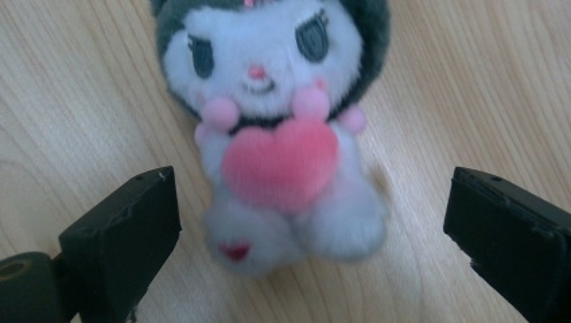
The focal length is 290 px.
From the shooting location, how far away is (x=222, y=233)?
3.26 inches

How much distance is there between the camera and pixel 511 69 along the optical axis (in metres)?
0.129

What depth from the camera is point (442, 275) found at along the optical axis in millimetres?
126

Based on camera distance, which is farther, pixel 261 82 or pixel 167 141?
pixel 167 141

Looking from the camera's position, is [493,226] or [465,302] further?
[465,302]

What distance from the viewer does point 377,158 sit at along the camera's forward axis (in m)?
0.126

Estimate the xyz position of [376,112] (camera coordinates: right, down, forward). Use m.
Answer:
(0.040, -0.021, 0.127)

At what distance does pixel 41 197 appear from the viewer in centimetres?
12.2

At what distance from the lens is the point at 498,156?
12.8cm

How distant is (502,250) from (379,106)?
73 millimetres

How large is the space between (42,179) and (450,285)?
0.180m

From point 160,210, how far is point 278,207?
0.032 metres

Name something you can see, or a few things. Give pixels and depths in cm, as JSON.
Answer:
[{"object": "plush toy", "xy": [280, 144], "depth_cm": 7.9}]

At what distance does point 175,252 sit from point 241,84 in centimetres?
8.0

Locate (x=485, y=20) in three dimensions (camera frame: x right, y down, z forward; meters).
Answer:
(0.089, -0.062, 0.129)

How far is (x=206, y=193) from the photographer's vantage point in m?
0.124

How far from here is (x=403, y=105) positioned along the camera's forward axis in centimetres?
12.7
